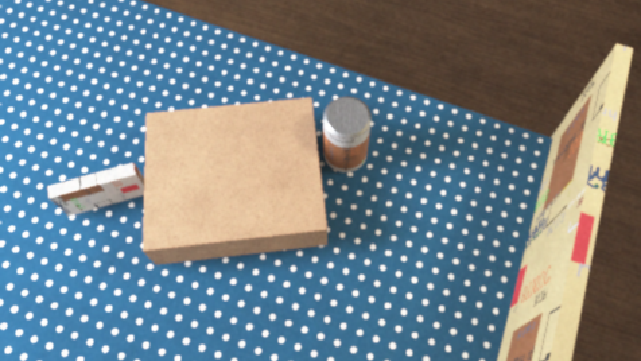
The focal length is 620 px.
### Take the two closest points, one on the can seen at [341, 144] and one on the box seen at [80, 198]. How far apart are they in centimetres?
26.5 cm

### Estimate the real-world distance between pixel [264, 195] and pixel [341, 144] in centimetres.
12.6 cm

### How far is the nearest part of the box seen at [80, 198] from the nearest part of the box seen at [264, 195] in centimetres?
1.1 cm

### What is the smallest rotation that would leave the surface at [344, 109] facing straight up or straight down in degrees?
0°

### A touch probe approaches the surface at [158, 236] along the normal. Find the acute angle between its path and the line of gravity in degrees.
0°

